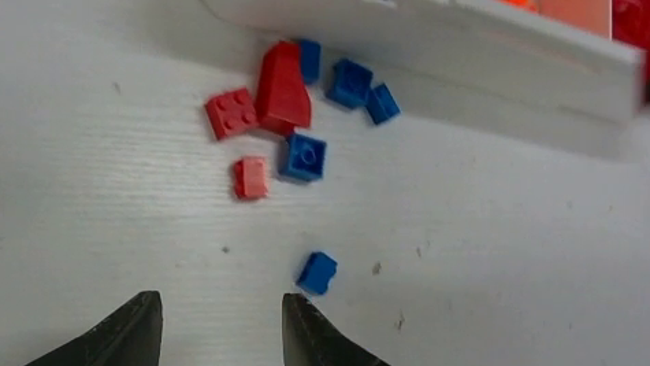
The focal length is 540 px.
Q: The small blue brick near x=385, y=108 right or left of gripper?
A: right
Q: Is the end effector positioned to the left of the square blue brick near x=311, y=50? Return a boolean.
A: true
Q: If someone slid the square blue brick near x=311, y=50 over to the small blue brick near x=385, y=108, would it travel up or down in the frame?
A: down
